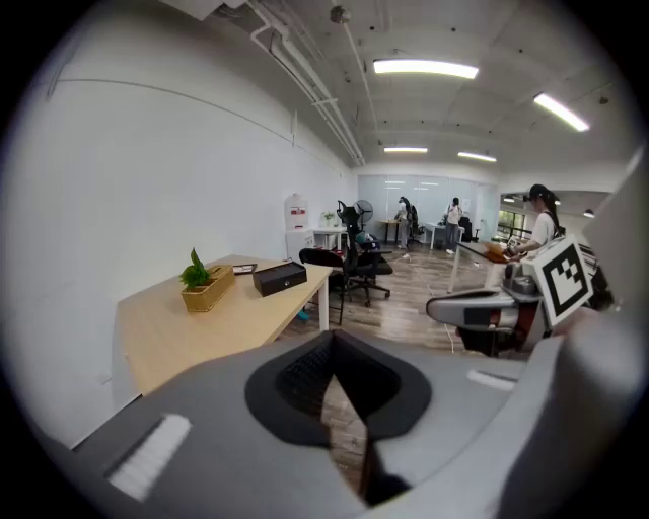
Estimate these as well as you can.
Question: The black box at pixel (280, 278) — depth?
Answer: It's roughly 27.2 in from the lens.

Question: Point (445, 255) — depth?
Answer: It's roughly 145.9 in from the lens.

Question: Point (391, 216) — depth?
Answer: It's roughly 192.1 in from the lens.

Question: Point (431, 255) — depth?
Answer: It's roughly 146.5 in from the lens.

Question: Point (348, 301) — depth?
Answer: It's roughly 75.1 in from the lens.

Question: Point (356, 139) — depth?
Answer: It's roughly 139.1 in from the lens.

